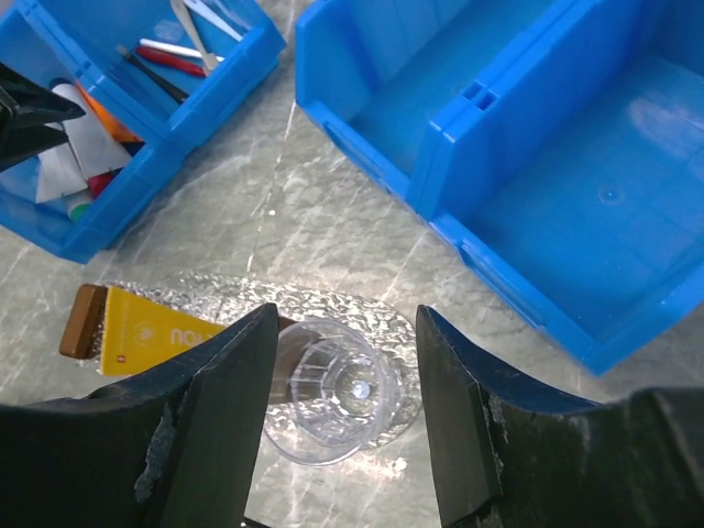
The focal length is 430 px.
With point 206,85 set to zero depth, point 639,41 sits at -9.5 centimetres.
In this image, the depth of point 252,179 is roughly 43.0 centimetres.
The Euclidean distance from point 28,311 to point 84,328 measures 20.8 centimetres.
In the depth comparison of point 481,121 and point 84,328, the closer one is point 481,121.
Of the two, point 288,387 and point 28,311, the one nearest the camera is point 288,387.
